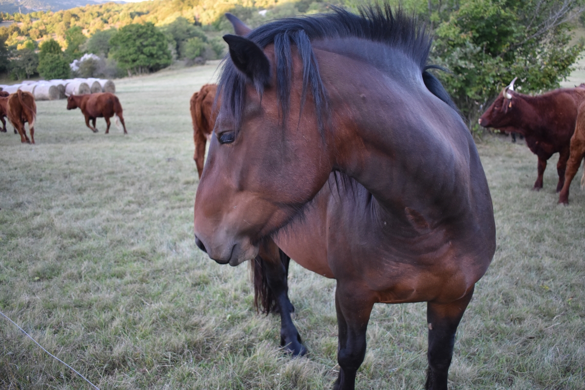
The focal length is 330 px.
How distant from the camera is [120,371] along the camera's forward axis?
242 centimetres

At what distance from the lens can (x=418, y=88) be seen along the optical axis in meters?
1.30

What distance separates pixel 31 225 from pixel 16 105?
292 inches

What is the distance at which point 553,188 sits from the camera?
21.5 ft

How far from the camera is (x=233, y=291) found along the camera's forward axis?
3.48 meters

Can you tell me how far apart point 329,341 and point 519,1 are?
1149 centimetres

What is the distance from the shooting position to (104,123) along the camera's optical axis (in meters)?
16.3

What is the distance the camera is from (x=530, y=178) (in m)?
7.30

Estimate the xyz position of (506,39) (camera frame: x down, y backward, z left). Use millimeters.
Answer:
(-4506, -9617, -6199)

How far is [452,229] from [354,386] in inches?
48.1

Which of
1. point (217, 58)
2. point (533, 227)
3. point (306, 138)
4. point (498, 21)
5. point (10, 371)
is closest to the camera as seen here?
point (306, 138)

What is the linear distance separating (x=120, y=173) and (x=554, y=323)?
314 inches

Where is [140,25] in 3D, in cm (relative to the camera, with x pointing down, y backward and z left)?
(-2570, -5044, 2312)

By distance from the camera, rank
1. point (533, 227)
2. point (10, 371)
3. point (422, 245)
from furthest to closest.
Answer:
point (533, 227), point (10, 371), point (422, 245)

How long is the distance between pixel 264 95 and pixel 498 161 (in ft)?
31.5

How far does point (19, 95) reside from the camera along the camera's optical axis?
384 inches

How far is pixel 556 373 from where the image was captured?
237 cm

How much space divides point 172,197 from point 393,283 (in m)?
5.53

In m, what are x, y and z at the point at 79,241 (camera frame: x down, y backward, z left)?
(0.62, -4.49, 2.87)

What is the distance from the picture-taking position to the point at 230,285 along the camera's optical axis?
3572mm

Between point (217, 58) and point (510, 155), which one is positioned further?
point (217, 58)

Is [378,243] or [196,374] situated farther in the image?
[196,374]

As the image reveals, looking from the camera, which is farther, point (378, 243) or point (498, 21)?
point (498, 21)
